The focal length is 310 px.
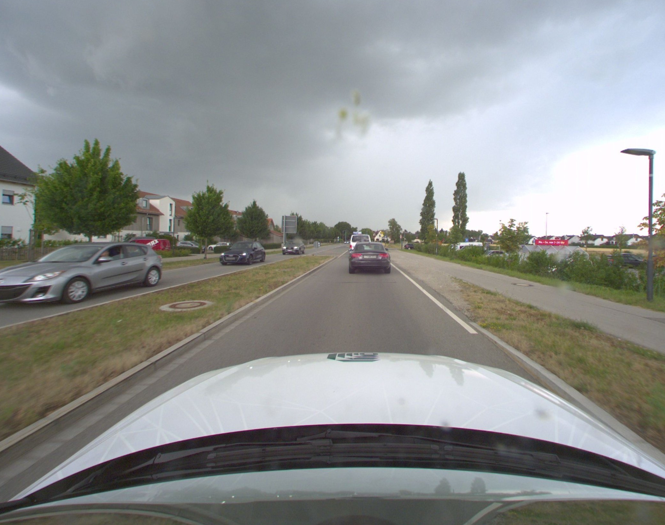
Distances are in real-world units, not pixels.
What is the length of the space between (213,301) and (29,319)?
3062 millimetres

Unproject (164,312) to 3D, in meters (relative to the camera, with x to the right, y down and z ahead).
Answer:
(-3.38, 0.98, 6.62)

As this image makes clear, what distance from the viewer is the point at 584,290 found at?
9.88 meters

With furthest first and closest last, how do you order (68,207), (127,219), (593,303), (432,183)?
(432,183) > (127,219) > (68,207) > (593,303)

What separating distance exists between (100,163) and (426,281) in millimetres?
18065

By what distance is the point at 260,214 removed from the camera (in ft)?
132

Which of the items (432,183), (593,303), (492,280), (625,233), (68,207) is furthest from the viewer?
(432,183)

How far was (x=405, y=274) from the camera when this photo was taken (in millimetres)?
13156

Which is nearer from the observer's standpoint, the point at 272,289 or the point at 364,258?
the point at 272,289

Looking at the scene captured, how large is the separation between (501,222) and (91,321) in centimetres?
2867

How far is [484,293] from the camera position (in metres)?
9.01

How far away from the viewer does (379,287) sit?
9.65 metres

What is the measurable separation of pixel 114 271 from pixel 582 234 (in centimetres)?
8332

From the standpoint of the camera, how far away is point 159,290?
30.0ft

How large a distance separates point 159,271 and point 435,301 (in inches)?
351

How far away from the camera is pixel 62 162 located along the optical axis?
16.2 metres

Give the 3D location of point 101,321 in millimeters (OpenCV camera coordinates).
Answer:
(-4078, 1013, 5871)

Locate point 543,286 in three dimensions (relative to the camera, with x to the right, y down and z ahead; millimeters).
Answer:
(7873, 860, 11289)

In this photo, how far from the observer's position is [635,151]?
7493 millimetres

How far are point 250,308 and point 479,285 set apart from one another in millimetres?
7907

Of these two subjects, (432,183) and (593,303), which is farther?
(432,183)

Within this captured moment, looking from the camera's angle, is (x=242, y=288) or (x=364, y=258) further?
(x=364, y=258)

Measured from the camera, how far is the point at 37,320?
5774 mm
